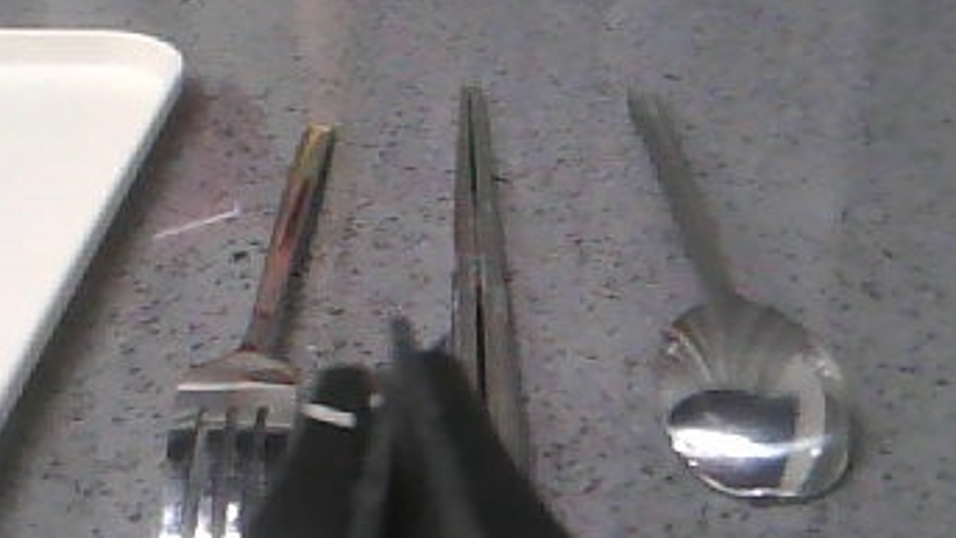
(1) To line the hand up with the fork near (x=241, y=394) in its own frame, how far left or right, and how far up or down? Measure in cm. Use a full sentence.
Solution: The sideways and vertical offset from the gripper's axis to the fork near (x=241, y=394) is 3.0 centimetres left and 8.4 centimetres down.
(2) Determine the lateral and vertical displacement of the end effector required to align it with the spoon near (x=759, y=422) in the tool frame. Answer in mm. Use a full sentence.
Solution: Aligning the claw with the spoon near (x=759, y=422) in the gripper's own frame takes 72 millimetres right and 84 millimetres down.
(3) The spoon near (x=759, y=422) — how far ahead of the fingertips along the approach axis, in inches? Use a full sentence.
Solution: For the fingertips to be even with the spoon near (x=759, y=422), the arm must advance 5.2 inches.
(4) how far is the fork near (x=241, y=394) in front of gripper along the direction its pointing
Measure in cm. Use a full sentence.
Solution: Only counting the approach direction, the fork near (x=241, y=394) is forward of the fingertip plane by 14.0 centimetres.
